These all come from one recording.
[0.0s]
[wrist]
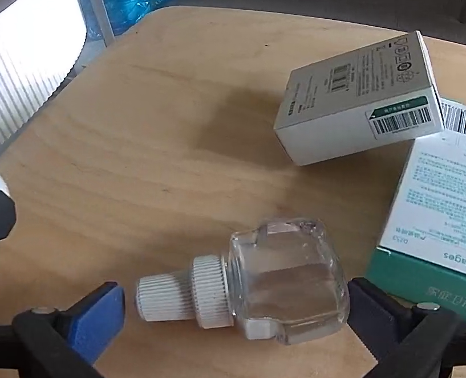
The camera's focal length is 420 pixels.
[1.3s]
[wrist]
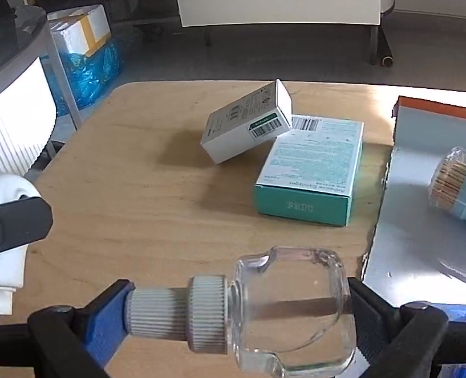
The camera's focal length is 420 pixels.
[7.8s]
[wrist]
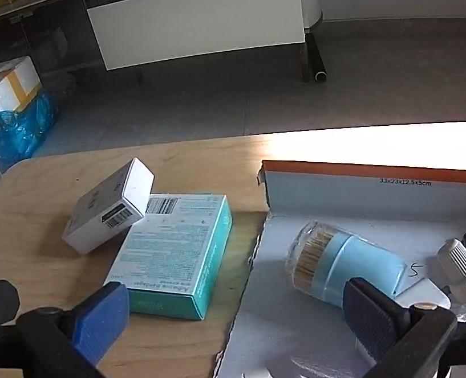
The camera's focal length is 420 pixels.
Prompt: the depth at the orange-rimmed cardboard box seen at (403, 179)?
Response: 28.7 cm

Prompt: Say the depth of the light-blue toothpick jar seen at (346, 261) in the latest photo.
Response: 23.5 cm

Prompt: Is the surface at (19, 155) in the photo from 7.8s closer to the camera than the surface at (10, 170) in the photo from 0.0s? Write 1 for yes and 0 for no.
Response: 0

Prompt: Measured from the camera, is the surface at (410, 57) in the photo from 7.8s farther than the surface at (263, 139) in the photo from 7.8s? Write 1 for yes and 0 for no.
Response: 1

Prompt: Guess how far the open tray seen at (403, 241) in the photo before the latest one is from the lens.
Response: 27.5 cm

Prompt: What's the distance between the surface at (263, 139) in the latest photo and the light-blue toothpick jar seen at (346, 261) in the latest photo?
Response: 21.4 cm

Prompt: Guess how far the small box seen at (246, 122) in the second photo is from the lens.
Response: 33.0 cm

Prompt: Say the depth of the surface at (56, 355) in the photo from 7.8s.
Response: 7.1 cm

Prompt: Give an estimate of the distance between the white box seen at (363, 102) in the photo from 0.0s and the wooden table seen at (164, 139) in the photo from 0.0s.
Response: 11.2 cm

